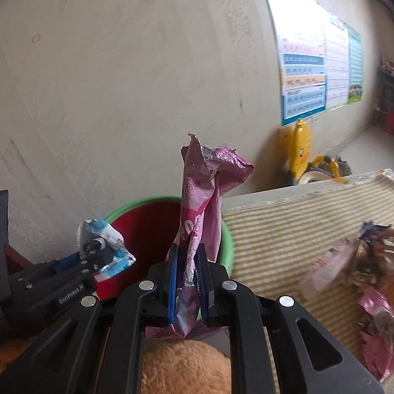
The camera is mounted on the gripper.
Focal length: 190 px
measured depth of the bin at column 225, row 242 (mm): 241
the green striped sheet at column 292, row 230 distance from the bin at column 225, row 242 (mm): 120
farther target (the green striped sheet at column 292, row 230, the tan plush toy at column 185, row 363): green striped sheet
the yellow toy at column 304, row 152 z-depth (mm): 647
